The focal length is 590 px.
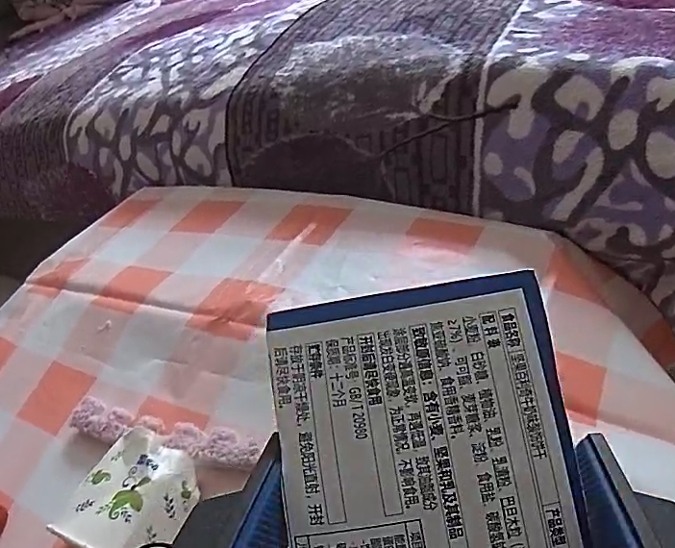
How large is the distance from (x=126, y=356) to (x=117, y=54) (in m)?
0.62

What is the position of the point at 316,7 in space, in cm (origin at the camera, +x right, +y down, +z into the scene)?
(-3.6, -33.8, 70.2)

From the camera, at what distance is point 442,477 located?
0.334 feet

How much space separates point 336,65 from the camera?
55.0cm

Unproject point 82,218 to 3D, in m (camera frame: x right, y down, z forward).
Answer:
(-0.362, -0.079, 0.779)

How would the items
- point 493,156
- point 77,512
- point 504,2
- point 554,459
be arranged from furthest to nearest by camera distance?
point 504,2 > point 493,156 > point 77,512 > point 554,459

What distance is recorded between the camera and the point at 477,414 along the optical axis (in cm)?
10.7

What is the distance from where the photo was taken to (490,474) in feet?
0.33

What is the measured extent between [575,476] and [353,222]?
1.307 feet

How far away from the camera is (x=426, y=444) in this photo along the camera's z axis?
0.347 feet

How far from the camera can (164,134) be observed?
63.6 centimetres

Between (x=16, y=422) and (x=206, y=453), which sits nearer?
(x=206, y=453)

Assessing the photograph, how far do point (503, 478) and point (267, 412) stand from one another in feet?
0.87

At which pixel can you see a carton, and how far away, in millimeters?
[442,521], 98 millimeters

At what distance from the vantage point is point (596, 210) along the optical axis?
436mm

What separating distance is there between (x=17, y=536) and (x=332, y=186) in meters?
0.40

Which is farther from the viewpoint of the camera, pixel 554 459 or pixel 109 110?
pixel 109 110

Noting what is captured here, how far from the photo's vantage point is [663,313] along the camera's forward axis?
0.43 meters
